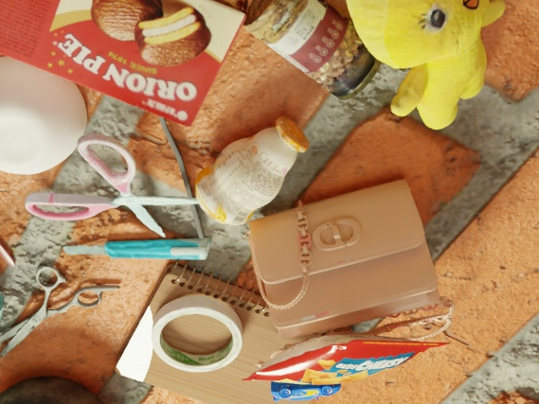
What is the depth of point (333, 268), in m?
0.785
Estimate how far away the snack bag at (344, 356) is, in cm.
80.4
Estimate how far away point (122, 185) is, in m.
0.786
